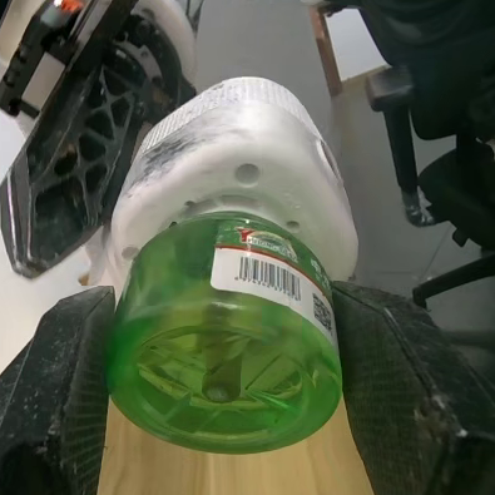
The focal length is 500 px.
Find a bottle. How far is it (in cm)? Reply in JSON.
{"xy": [222, 342], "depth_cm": 8.1}
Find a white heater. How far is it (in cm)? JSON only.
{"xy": [246, 173], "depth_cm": 10.2}
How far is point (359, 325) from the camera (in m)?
0.085
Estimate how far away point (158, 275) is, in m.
0.088
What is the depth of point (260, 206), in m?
0.104
